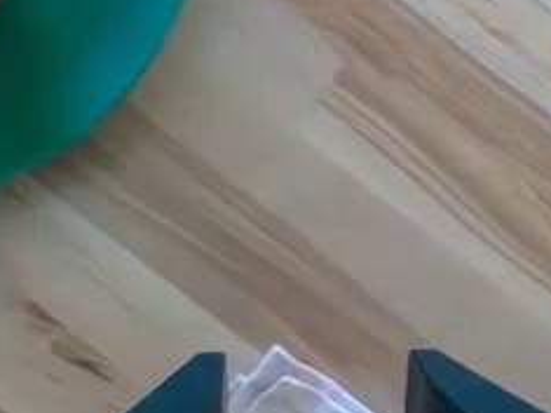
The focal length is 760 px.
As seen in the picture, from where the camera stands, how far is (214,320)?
342 mm

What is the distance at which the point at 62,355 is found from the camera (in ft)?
1.114

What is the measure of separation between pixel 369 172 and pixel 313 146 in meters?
0.028

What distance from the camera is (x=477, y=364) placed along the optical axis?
0.344 meters

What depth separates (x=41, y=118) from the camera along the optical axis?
345 millimetres

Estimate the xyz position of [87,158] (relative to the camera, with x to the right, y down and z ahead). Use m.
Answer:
(-0.086, -0.022, 0.350)

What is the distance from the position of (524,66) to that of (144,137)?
0.584 ft

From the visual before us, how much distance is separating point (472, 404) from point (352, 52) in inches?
11.32

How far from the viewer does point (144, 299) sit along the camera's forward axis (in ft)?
1.123

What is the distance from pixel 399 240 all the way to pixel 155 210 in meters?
0.111

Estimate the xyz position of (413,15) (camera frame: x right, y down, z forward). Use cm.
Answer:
(6.4, -8.8, 36.1)

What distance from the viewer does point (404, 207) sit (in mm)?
351

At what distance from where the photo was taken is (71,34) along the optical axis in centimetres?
35.4

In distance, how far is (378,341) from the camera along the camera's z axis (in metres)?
0.342

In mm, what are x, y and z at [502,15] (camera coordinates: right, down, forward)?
(105, -88, 362)

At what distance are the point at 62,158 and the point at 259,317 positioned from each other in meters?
0.116

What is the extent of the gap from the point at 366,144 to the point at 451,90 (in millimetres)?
47

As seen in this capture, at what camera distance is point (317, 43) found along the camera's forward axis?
358 mm
